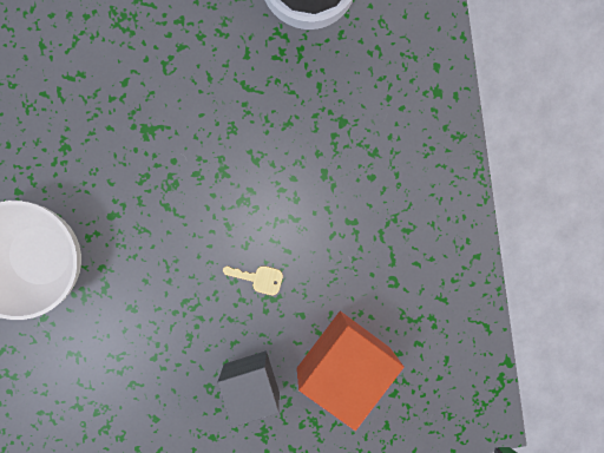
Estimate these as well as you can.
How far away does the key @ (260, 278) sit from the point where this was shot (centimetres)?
Estimated at 40.1 centimetres.
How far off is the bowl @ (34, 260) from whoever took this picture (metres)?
That's 0.389 metres.
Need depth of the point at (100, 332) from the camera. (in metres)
Around 0.400 metres.
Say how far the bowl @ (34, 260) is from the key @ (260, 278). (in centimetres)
About 20.7 centimetres.
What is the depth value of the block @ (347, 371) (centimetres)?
Somewhere near 36.1 centimetres.
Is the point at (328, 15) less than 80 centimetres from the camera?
yes
